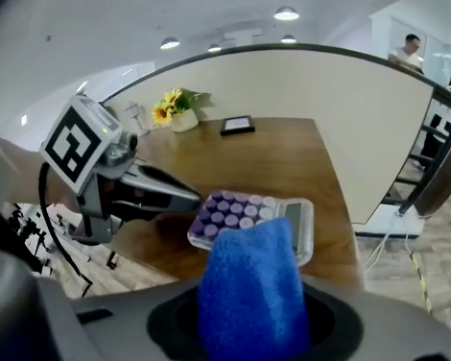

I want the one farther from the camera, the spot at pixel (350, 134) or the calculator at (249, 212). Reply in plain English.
Probably the spot at pixel (350, 134).
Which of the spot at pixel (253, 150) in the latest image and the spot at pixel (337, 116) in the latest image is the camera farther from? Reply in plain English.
The spot at pixel (337, 116) in the latest image is further away.
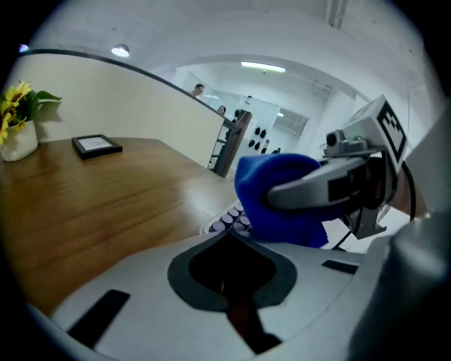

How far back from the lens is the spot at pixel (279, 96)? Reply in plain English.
243.7 centimeters or so.
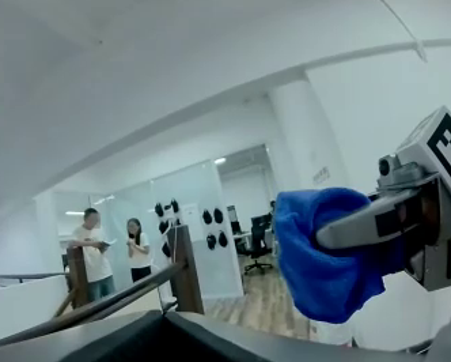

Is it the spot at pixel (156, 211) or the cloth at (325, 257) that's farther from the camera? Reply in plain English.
It's the spot at pixel (156, 211).
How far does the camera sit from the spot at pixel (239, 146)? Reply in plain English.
It's roughly 347.1 centimeters from the lens.
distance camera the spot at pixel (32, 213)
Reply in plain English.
227.0 centimeters, roughly.
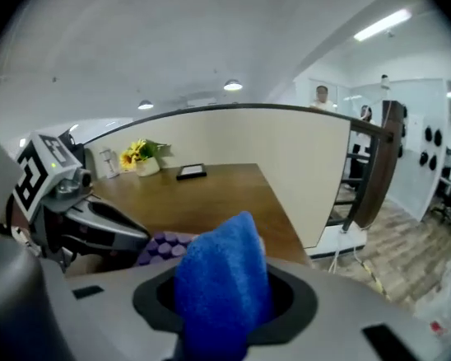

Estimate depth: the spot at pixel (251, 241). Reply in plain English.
Approximately 8.4 centimeters.
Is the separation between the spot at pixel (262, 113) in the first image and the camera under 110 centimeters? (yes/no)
yes
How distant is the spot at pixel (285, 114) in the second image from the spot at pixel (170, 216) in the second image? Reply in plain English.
Approximately 388.9 centimeters.
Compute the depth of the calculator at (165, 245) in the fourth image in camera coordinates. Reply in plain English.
About 13.8 centimeters from the camera.
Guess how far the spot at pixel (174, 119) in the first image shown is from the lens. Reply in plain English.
Depth: 59.2 centimeters.
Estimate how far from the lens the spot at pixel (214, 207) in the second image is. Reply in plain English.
I'd say 19.3 centimeters.
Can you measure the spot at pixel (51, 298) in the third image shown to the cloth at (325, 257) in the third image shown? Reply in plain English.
Straight line: 248.6 centimeters.
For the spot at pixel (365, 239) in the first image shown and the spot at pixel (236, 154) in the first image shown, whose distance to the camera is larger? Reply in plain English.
The spot at pixel (365, 239) in the first image shown.
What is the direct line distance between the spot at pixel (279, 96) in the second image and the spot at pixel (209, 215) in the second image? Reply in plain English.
368.5 centimeters or so.
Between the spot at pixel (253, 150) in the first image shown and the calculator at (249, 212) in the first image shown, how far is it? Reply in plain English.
Straight line: 22.6 centimeters.
